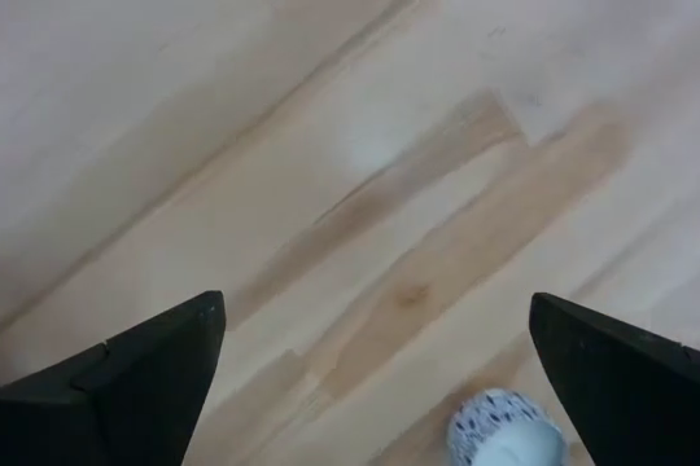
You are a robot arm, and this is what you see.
Depth to the speckled white cup located at (504, 434), please. Tell me briefly. -> Looks like 22.0 centimetres.
Determine whether the speckled white cup located at (504, 434) is positioned to the right of the gripper in the frame. Reply YES or NO. -> YES
